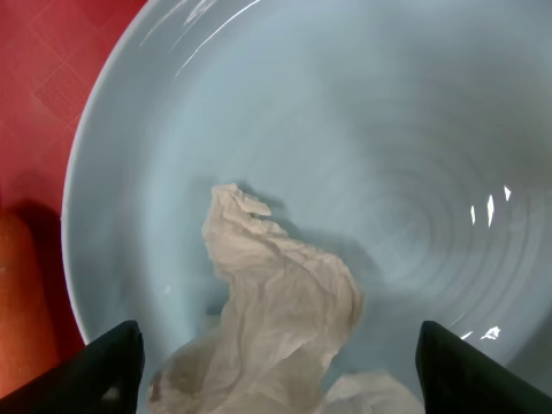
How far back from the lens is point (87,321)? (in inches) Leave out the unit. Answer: 4.0
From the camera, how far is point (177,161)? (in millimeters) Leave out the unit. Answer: 111
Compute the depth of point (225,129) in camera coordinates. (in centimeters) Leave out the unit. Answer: 11.0
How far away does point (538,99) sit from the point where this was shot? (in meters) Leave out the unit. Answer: 0.113
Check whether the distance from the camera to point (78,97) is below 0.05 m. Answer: no
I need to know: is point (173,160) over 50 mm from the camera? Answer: yes
